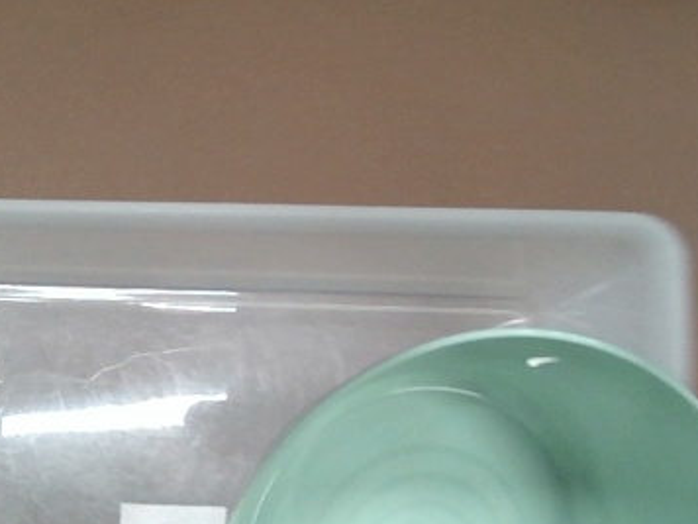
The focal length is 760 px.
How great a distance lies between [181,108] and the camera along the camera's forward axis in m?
0.343

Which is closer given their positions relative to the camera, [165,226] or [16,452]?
[165,226]

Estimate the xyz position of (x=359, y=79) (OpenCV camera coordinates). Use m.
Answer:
(0.004, -0.081, 0.354)

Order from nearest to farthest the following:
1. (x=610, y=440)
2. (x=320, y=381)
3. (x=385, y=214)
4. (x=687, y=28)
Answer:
(x=610, y=440), (x=385, y=214), (x=320, y=381), (x=687, y=28)

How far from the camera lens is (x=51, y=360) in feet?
1.031

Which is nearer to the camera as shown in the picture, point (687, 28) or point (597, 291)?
point (597, 291)

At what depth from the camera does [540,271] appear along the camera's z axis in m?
0.294

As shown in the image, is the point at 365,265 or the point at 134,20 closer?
the point at 365,265

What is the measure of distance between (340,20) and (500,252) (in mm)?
147

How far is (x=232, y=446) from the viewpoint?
314 mm

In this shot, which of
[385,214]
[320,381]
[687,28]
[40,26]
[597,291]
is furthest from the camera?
[687,28]

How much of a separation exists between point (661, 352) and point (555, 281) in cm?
6.7

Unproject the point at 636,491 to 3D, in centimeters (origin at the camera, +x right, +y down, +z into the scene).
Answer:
(6.5, 5.3, 17.6)

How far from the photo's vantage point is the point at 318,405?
0.181m

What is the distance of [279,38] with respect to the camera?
13.96 inches

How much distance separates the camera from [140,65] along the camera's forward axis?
1.135 ft

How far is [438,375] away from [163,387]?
0.167m

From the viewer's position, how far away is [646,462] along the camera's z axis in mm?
171

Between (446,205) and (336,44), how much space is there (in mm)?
88

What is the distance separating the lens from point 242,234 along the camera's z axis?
256 mm

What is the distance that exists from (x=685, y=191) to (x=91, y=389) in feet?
0.901

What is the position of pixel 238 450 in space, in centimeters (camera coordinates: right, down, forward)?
(-4.7, 8.0, 31.4)

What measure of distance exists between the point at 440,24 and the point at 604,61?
7.6 centimetres
